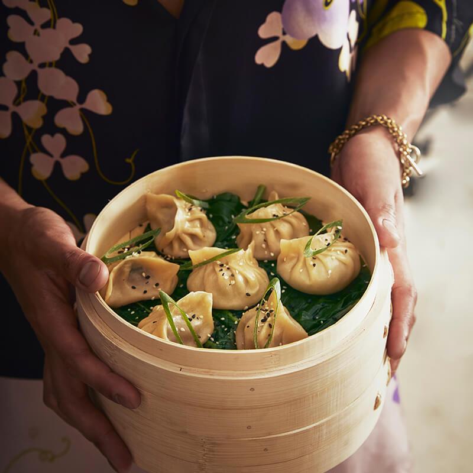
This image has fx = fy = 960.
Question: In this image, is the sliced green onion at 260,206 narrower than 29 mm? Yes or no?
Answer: yes

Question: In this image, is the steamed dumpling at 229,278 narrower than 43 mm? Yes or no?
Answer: no

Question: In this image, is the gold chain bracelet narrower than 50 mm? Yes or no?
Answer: no

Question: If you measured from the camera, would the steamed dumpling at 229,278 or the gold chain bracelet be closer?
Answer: the steamed dumpling

